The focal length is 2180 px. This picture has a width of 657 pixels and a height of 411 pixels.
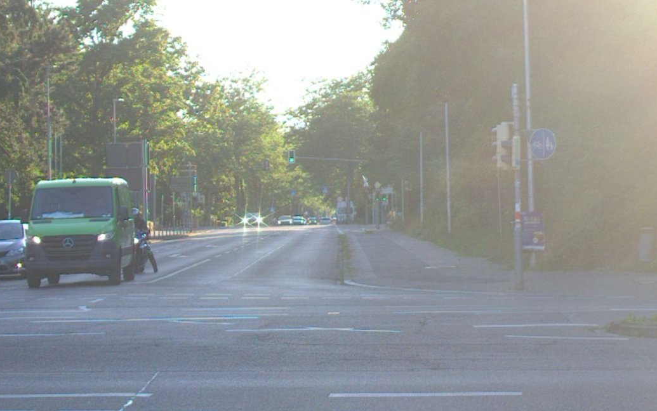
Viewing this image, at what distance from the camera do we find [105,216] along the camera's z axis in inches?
1836

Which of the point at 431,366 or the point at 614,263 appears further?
the point at 614,263

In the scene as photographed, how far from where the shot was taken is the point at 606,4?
174 ft

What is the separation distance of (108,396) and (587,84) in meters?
33.1

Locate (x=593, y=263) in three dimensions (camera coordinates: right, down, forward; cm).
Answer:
(589, 129, 4813)

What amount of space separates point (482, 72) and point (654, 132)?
34.9ft

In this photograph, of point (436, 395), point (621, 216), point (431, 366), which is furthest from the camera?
point (621, 216)

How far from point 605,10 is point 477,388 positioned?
124 feet

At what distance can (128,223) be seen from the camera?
46372mm

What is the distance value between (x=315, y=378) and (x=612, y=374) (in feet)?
8.74

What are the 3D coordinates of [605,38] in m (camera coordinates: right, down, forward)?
(6.58, -3.93, 51.54)

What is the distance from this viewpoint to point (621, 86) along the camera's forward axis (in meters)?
49.7

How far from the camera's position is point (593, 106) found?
161ft

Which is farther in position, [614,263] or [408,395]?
[614,263]

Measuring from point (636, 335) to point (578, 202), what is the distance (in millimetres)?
25991

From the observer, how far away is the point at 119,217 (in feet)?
153

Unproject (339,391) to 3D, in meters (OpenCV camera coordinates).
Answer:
(0.10, 1.52, 17.93)

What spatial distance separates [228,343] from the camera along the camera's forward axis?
23.7 meters

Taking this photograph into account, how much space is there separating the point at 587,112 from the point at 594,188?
2093 mm

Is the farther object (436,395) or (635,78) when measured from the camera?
(635,78)

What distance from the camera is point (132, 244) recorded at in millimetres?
46318

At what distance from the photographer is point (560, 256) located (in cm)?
4993

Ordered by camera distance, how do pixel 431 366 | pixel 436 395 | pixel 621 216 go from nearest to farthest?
1. pixel 436 395
2. pixel 431 366
3. pixel 621 216
